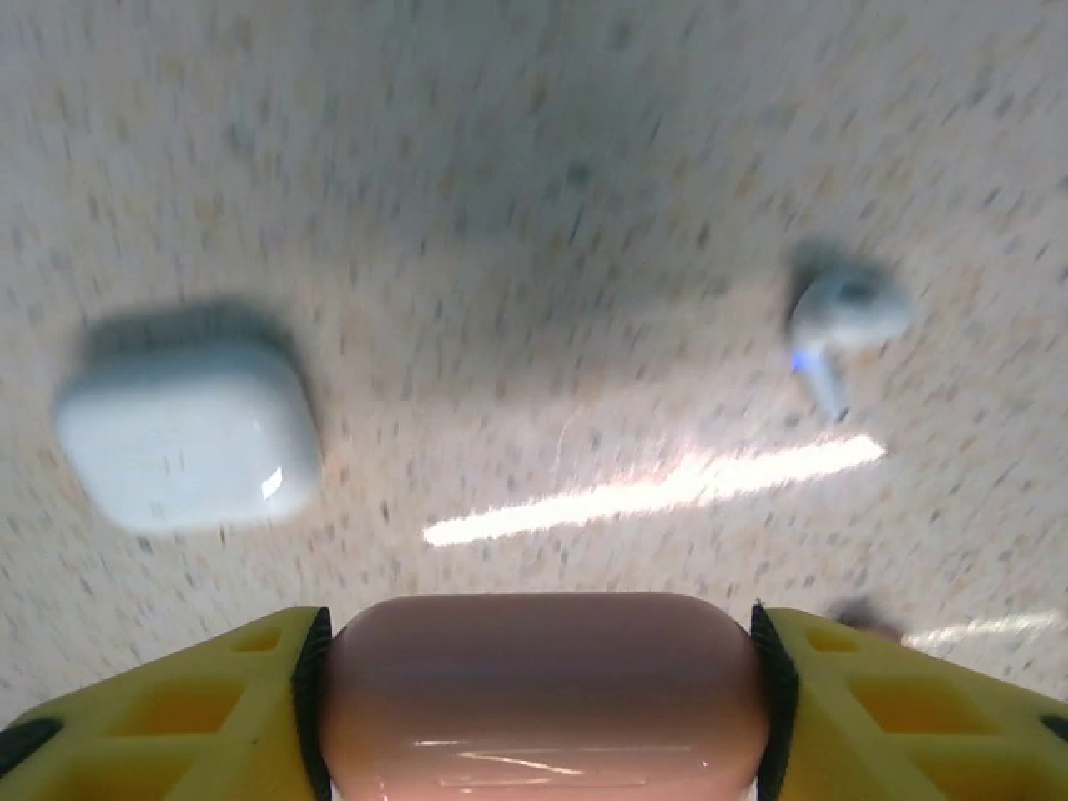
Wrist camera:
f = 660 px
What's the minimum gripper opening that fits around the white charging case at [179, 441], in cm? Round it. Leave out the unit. 6
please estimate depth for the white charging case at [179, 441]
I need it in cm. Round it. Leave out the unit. 14
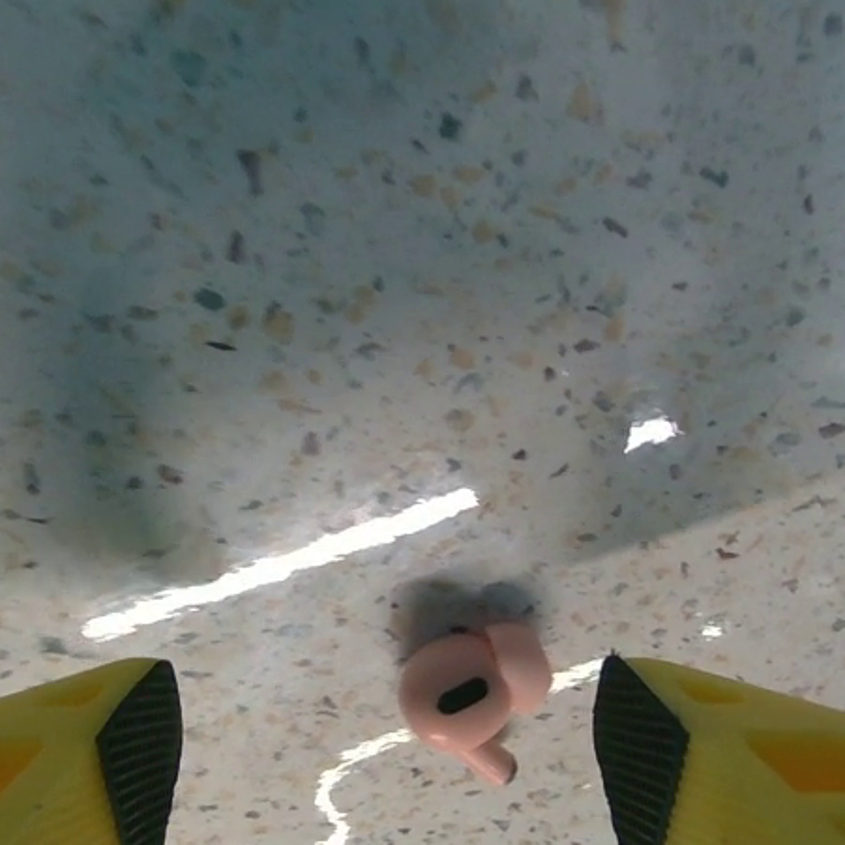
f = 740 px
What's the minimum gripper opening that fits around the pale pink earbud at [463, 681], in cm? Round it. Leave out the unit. 2
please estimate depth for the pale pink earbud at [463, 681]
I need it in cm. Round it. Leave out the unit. 10
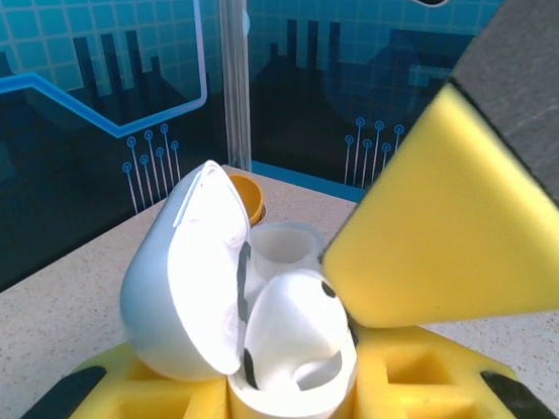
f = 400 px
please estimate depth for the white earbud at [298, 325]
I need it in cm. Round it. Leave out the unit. 6
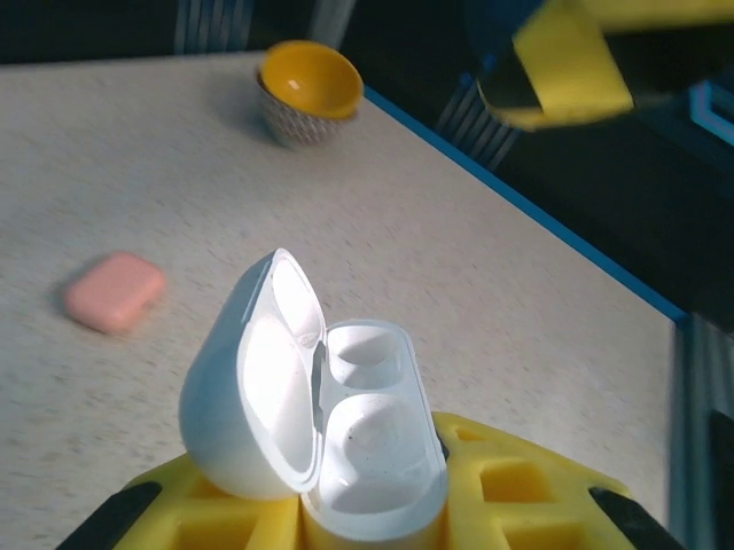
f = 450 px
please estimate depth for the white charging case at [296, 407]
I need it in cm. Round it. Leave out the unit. 6
